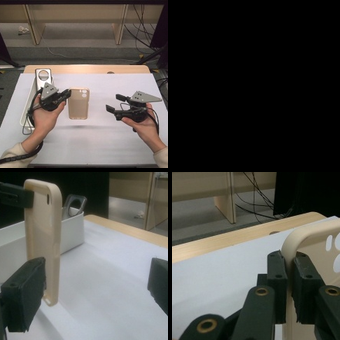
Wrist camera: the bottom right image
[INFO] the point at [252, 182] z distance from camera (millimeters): 1691
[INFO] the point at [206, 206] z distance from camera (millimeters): 2258
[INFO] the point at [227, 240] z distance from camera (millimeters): 498
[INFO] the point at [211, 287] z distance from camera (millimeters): 331
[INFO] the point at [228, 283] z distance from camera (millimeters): 341
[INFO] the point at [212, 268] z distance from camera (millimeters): 373
